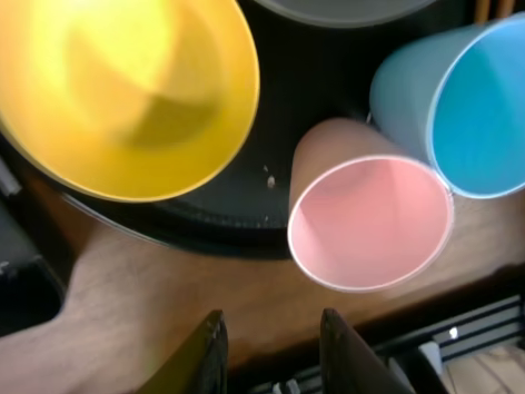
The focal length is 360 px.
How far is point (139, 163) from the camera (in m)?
0.210
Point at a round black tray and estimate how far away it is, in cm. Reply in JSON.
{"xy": [318, 61], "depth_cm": 21.5}
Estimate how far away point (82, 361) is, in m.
0.298
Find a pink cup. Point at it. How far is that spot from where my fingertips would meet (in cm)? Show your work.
Where the fingertips would meet: pixel (273, 328), depth ≈ 9.5 cm
Pink cup: pixel (370, 222), depth ≈ 20.8 cm
Ahead = object depth - fingertip depth = 20.8 - 9.5 = 11.3 cm
Right of the fingertips ≈ 5.5 cm
Down from the fingertips ≈ -2.2 cm
Distance = sqrt(ahead^2 + right^2 + down^2) = sqrt(11.3^2 + 5.5^2 + (-2.2)^2) = 12.8 cm
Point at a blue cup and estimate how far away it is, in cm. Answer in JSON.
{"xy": [482, 92], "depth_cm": 19.2}
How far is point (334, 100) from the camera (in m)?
0.227
